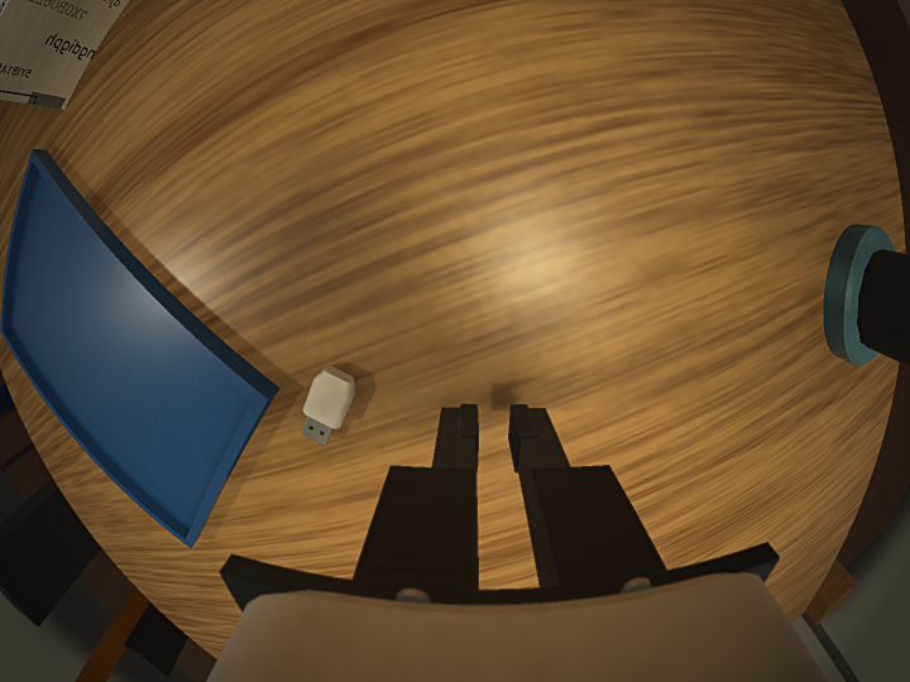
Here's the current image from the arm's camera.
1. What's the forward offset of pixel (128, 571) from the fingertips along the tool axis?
0.9 centimeters.
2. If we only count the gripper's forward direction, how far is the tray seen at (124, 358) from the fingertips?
0.6 centimeters.
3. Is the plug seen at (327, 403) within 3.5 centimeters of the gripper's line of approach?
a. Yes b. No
b. No
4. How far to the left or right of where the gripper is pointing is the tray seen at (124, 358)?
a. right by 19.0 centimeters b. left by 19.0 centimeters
b. left by 19.0 centimeters
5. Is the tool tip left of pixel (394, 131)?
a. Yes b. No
b. No
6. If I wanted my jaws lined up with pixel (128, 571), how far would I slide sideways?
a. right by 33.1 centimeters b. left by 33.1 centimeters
b. left by 33.1 centimeters
